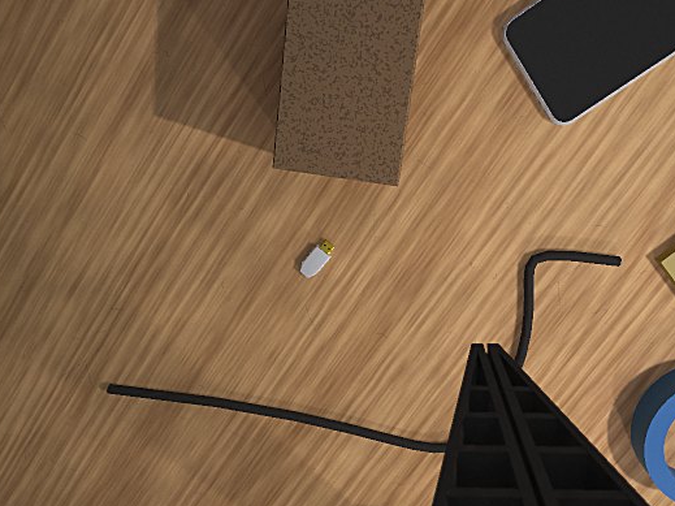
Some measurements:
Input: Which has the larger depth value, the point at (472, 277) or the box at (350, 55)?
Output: the point at (472, 277)
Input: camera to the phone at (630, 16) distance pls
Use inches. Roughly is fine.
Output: 12 inches
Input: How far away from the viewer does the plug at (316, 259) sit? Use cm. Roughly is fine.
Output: 37 centimetres
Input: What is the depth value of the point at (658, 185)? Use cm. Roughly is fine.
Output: 34 centimetres
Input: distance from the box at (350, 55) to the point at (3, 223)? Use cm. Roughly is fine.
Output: 27 centimetres
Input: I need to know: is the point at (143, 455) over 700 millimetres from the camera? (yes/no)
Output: no
